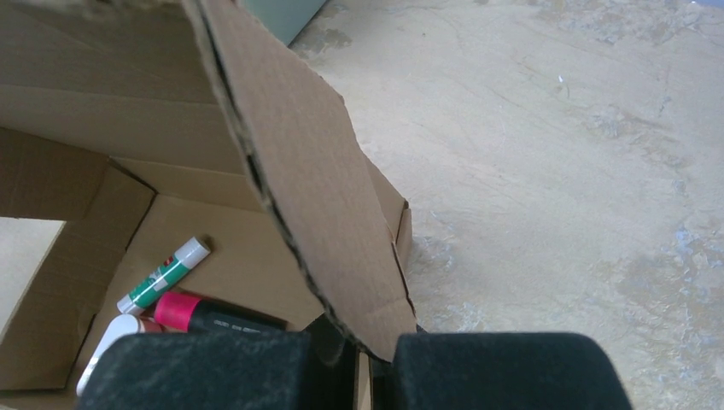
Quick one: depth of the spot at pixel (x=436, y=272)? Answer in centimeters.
roughly 29.4cm
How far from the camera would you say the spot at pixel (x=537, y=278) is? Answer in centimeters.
roughly 28.2cm
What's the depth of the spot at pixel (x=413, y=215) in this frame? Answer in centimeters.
roughly 31.5cm
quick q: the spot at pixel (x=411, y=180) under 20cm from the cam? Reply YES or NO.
NO
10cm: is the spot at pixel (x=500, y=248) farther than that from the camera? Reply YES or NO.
YES
